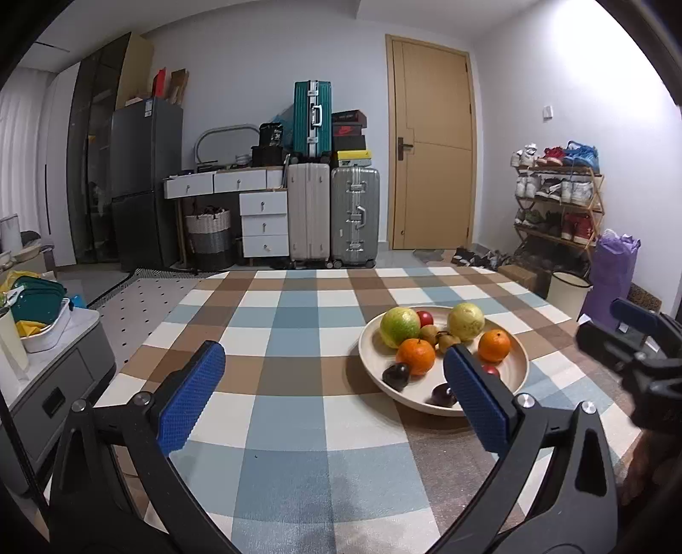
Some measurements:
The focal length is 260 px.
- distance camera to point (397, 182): 225.3 cm
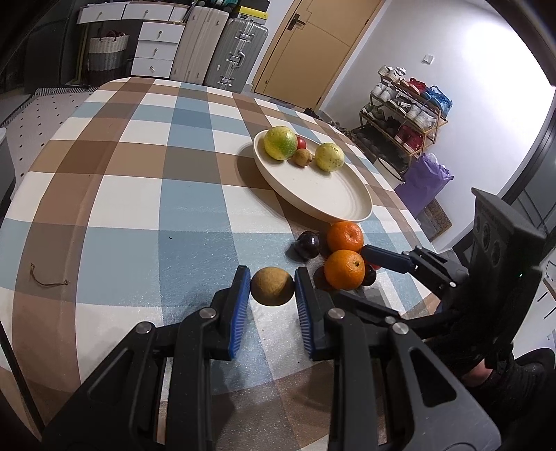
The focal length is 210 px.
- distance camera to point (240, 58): 134.3 cm
